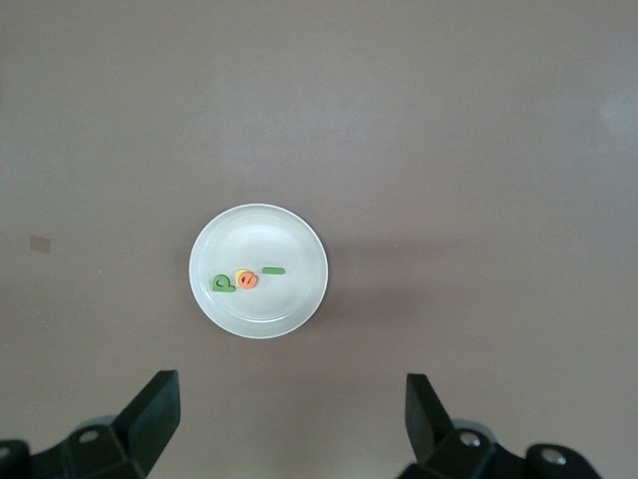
**Estimate the distance from the camera to the surface at <94, 188>.
(a) 110.4 cm
(b) 55.6 cm**
(b)

**How far back from the lens is the surface at <565, 54>?
(a) 85.6 cm
(b) 53.3 cm**
(b)

**distance camera the surface at <329, 288>
(a) 58.2 cm
(b) 99.3 cm**
(a)

**What's the camera's distance to the surface at <330, 31>?
(a) 25.4 cm
(b) 36.6 cm
(c) 75.5 cm
(d) 52.5 cm**
(d)

**Estimate depth: the surface at <305, 244>.
(a) 28.3 cm
(b) 112.3 cm
(c) 14.2 cm
(d) 56.3 cm**
(d)

